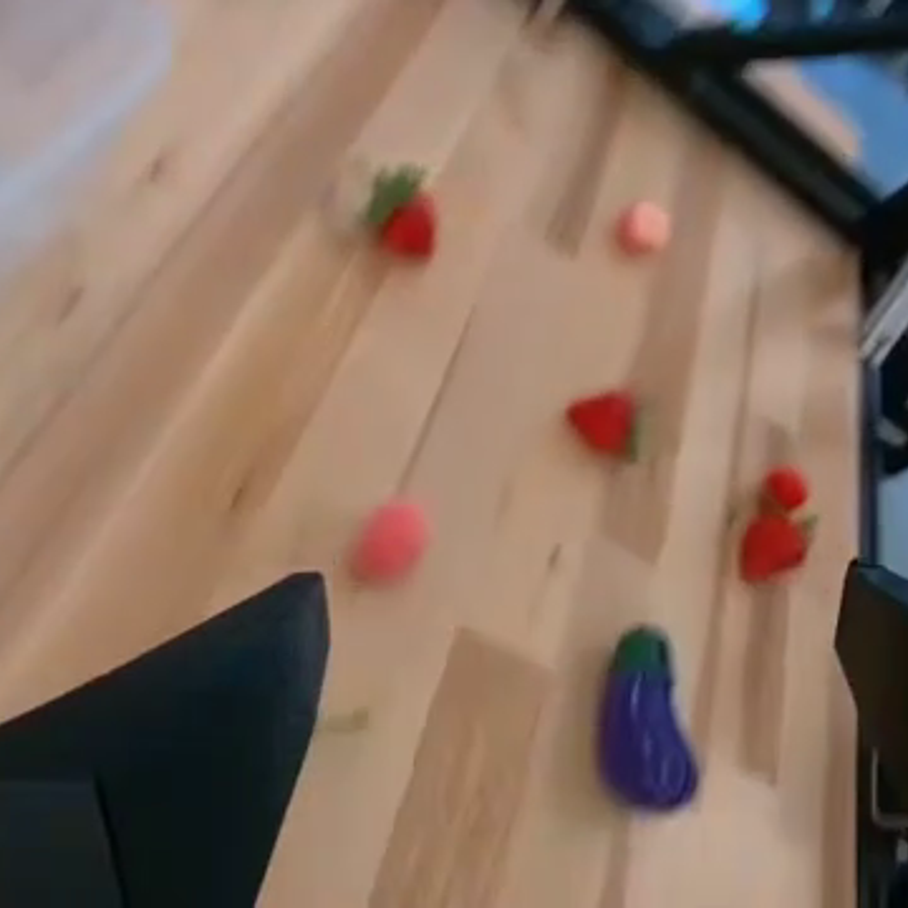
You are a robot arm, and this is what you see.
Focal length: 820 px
1. To approach the red strawberry @ (604, 417), should a gripper at the image's centre head left or right in the picture?
(A) right
(B) left
(A)
2. Scanning the picture left to right like English text, which would you reach first, the small strawberry @ (402, 218) or the red strawberry @ (604, 417)?
(A) the red strawberry
(B) the small strawberry
(B)
